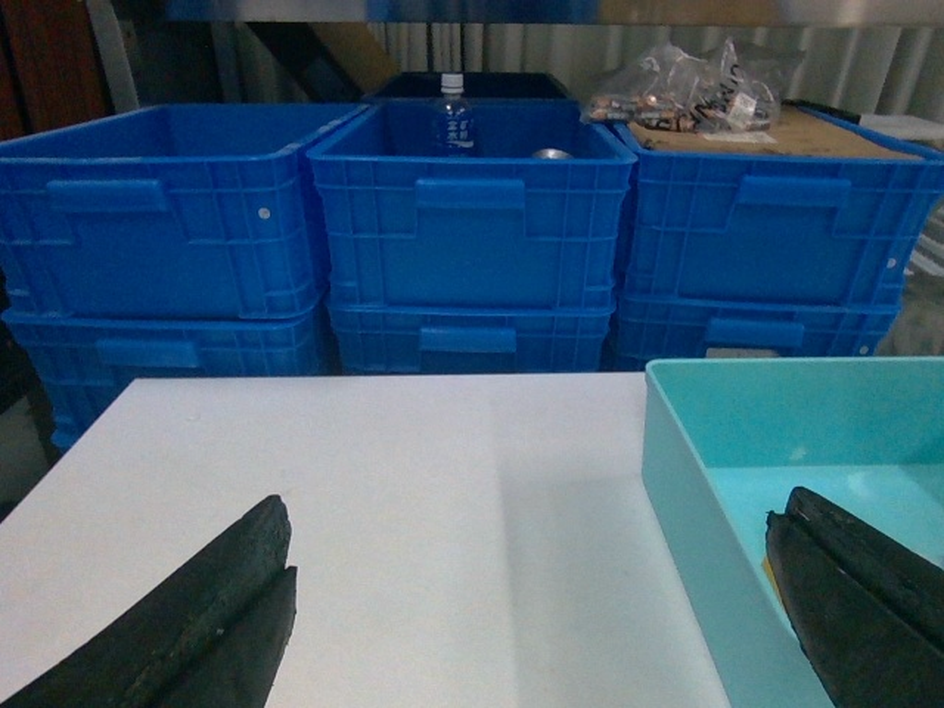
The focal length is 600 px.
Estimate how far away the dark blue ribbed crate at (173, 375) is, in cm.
63.1
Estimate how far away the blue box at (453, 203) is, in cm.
58.0
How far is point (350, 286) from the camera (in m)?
0.619
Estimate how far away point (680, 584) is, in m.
0.385
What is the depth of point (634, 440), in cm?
51.7
